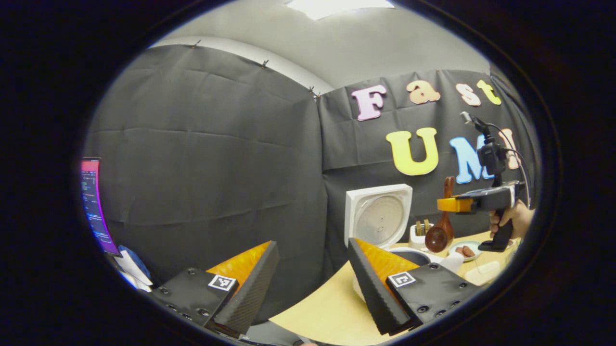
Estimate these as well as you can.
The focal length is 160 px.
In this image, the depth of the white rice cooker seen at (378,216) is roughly 0.462 m.
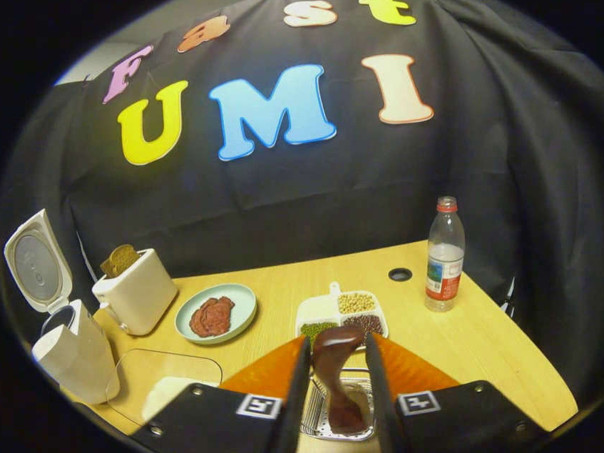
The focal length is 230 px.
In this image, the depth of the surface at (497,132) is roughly 0.419 m.
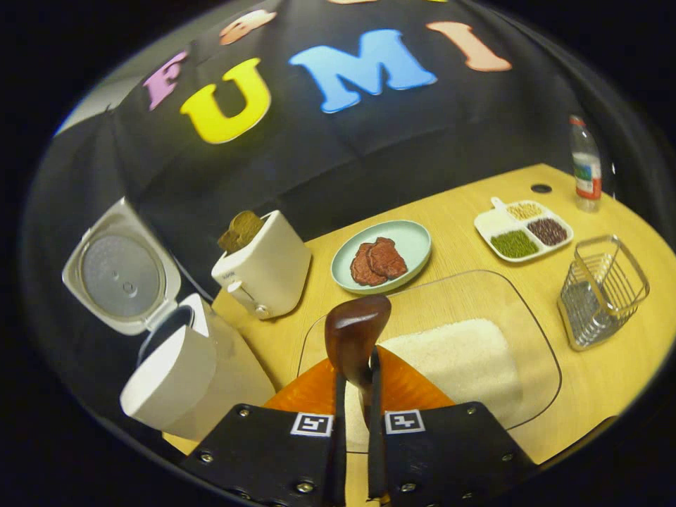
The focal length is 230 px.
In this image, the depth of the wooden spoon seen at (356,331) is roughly 0.090 m.
